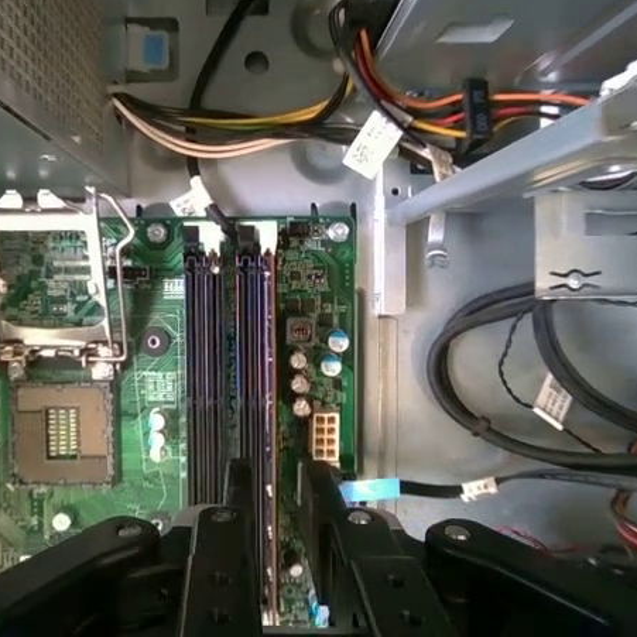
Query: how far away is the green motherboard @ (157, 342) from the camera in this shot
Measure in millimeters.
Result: 223 mm.
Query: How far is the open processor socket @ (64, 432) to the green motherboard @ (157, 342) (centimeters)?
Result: Somewhere around 5.3 cm.
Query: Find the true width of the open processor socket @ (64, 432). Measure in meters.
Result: Just about 0.040 m.
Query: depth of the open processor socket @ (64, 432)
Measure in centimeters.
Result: Looks like 22.4 cm.
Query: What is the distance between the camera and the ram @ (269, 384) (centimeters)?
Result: Around 19.9 cm.
